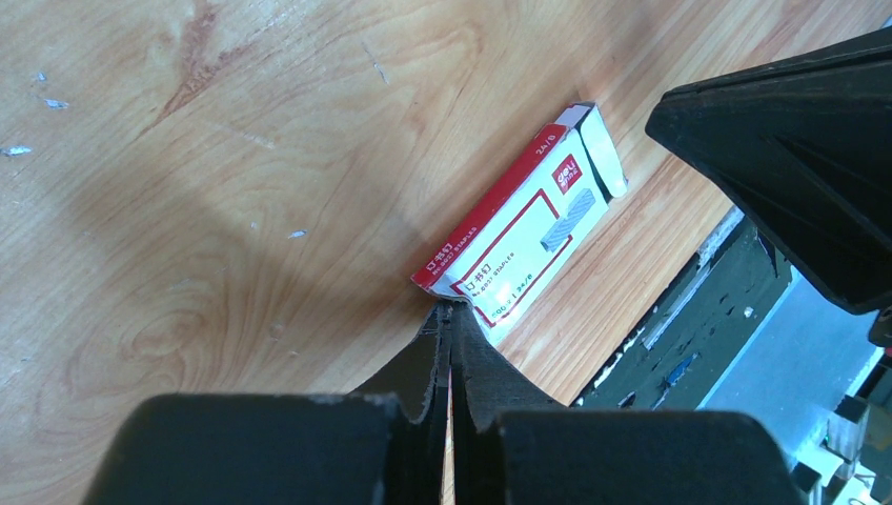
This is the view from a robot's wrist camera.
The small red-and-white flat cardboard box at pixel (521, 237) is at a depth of 5.7 in.
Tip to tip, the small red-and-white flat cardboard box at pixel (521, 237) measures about 2.9 in.
